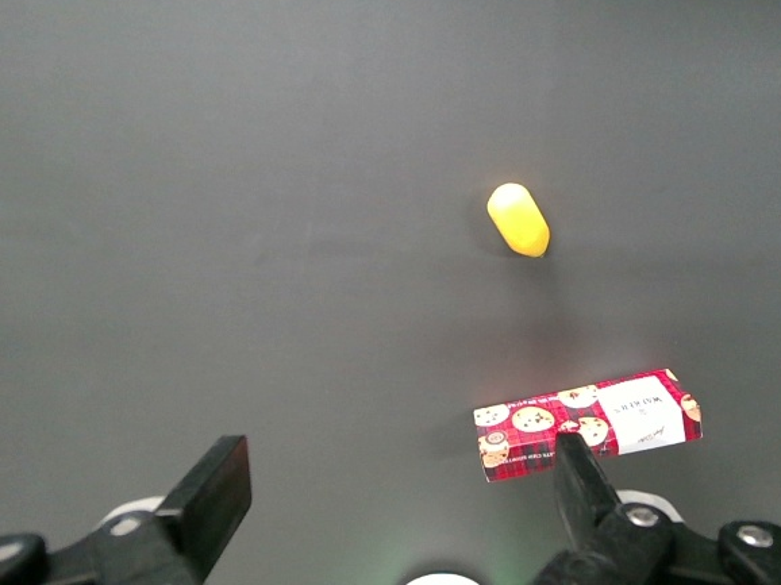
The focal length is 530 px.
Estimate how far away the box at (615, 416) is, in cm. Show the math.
Real size ~ 26.2 cm
Edge pixels: (479, 445), (694, 400)
Size in pixels = sqrt((694 - 479)**2 + (445 - 400)**2) = 220 px
Depth = focal length * real size / size in pixels = 530 * 26.2 / 220 = 63.1 cm
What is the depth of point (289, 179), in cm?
56.6
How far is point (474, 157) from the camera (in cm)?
56.0
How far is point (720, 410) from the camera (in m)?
0.629
